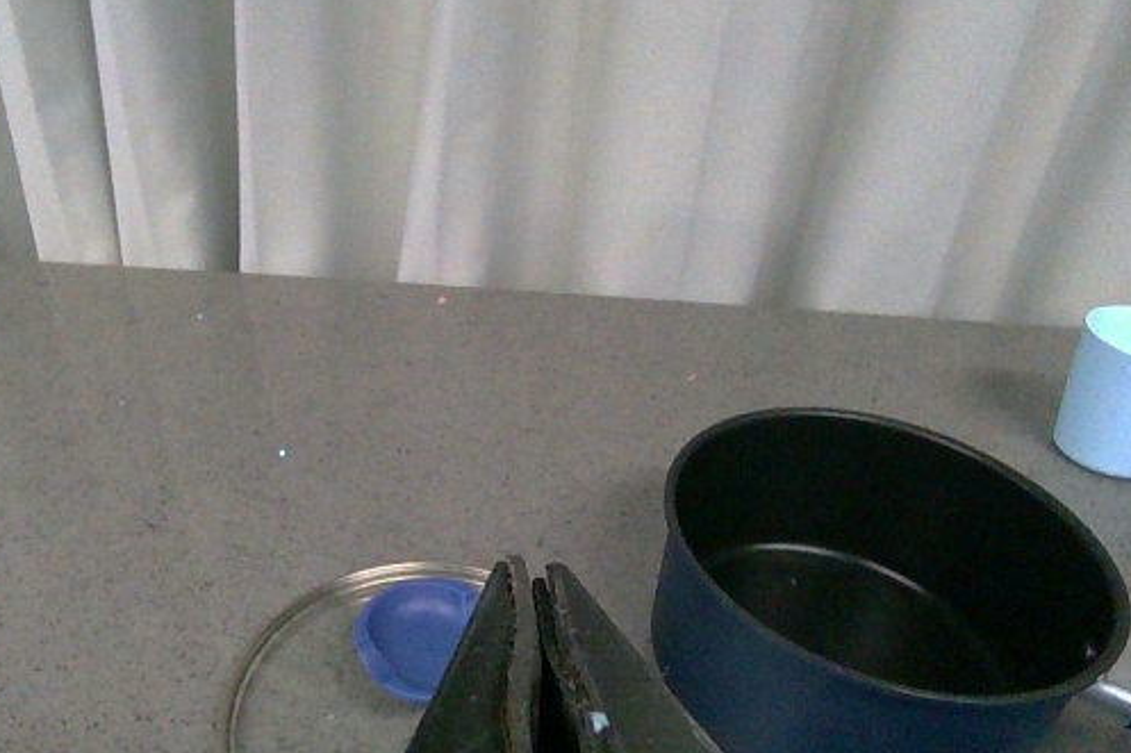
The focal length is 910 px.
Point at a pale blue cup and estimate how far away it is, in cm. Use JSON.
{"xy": [1113, 424], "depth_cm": 51.8}
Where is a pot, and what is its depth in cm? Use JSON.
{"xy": [881, 617], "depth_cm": 42.9}
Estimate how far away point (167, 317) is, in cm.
68.4
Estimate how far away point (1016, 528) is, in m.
0.388
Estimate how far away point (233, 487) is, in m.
0.507
